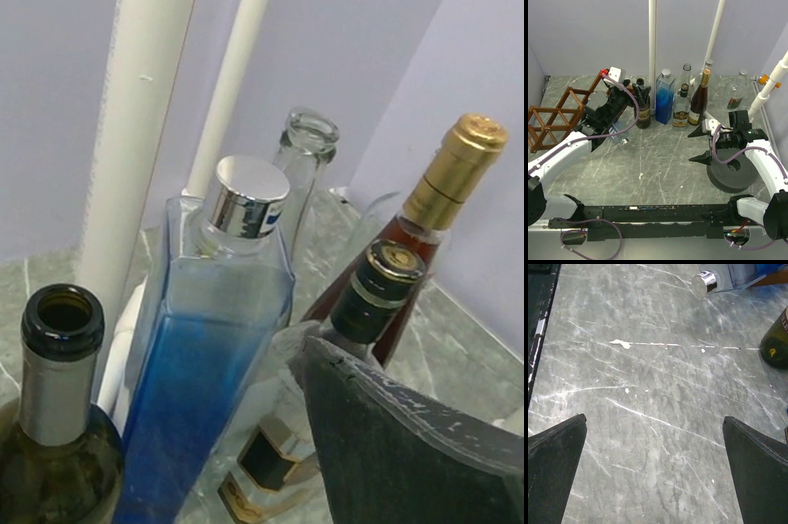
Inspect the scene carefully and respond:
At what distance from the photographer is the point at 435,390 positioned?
0.634 m

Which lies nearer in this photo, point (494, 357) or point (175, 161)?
point (175, 161)

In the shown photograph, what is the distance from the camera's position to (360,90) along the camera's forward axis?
774 mm

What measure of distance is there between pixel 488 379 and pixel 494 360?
3.7cm

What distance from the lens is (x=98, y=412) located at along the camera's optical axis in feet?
0.837

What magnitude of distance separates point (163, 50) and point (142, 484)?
0.292 m

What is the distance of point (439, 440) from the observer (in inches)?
3.37

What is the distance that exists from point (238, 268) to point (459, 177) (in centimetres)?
15.4

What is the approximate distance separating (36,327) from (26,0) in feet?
1.154

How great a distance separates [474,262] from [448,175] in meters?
0.493

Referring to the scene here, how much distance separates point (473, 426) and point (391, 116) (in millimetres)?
792

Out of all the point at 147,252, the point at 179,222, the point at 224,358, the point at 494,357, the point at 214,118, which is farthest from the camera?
the point at 494,357

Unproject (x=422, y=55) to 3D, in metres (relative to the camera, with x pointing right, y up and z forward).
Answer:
(0.205, 0.270, 0.785)

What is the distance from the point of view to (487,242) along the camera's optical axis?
776 mm

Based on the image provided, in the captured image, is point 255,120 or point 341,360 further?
point 255,120

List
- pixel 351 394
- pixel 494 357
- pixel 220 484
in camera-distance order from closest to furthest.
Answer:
pixel 351 394 → pixel 220 484 → pixel 494 357

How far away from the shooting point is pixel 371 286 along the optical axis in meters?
0.287

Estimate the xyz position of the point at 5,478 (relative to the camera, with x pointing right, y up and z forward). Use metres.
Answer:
(-0.111, -0.094, 0.223)

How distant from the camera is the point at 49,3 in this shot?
0.430 meters

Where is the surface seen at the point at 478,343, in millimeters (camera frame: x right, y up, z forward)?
(255, -98, 718)

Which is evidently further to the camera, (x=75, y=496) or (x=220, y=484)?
(x=220, y=484)

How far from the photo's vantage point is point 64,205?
0.579 meters

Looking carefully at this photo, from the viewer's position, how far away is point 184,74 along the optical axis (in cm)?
56.5
